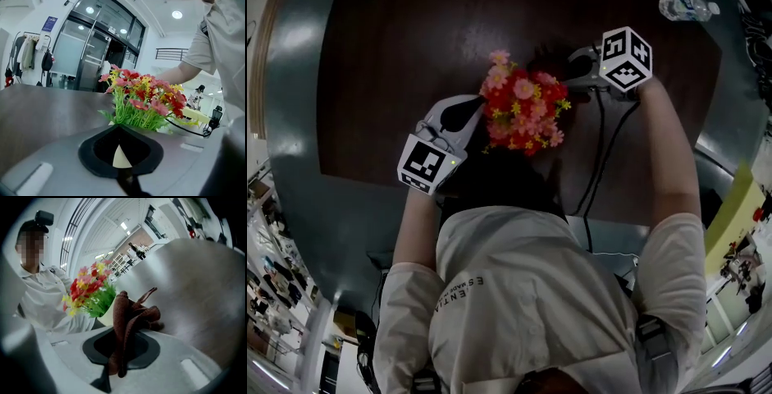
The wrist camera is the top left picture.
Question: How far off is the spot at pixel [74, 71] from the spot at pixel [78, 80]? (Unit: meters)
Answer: Somewhere around 0.307 meters.

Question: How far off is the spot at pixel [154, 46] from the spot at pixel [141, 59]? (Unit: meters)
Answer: Somewhere around 1.548 meters.

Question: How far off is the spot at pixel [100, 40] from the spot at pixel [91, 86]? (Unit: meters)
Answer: Somewhere around 1.706 meters.

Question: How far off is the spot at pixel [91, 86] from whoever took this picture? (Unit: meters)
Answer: Somewhere near 2.410 meters.

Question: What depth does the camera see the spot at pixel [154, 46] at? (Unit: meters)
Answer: It's 3.354 meters away.

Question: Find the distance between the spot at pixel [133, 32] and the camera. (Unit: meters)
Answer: Roughly 2.585 meters from the viewpoint.

